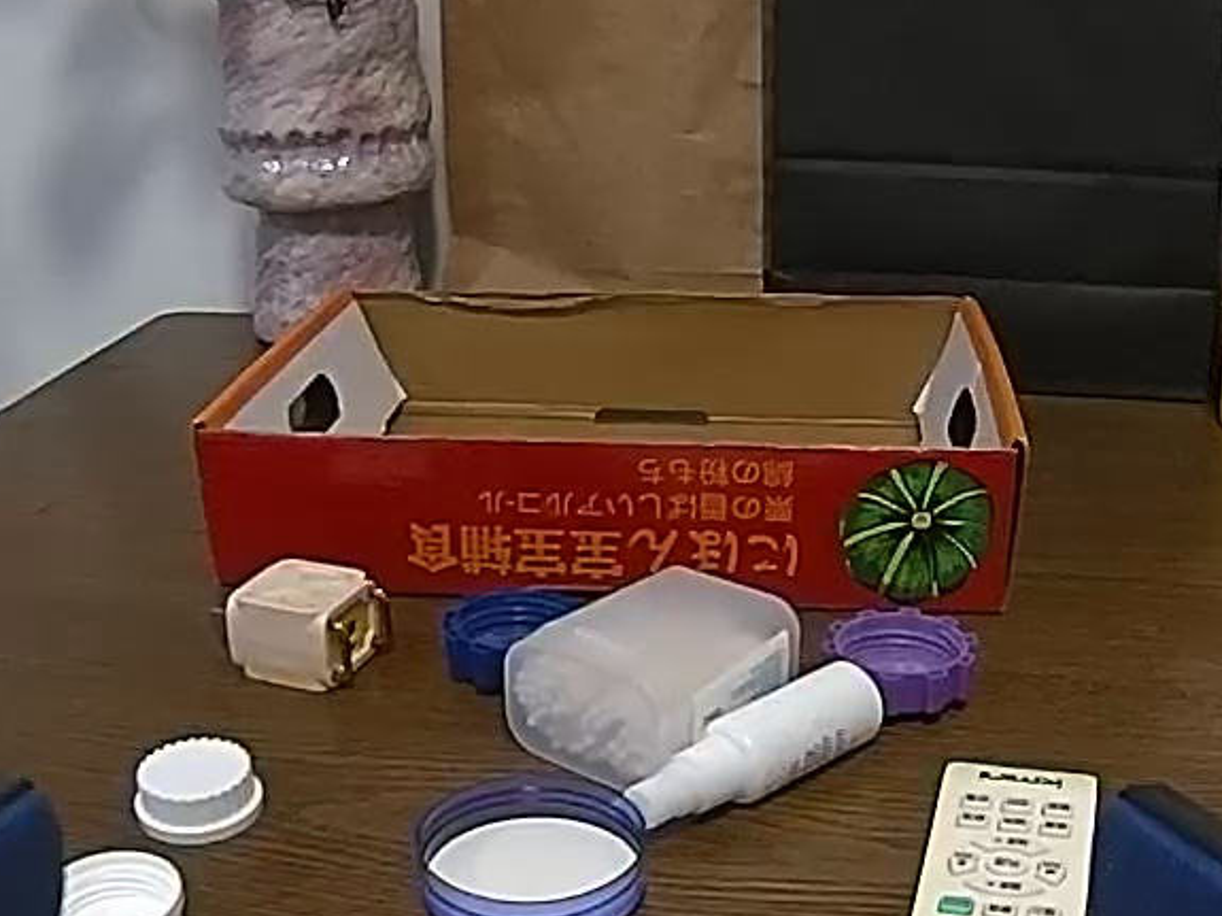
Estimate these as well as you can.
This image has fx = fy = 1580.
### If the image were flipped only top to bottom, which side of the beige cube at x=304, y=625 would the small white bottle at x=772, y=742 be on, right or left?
right

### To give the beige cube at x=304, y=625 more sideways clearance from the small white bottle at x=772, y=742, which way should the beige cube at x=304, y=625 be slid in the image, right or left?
left

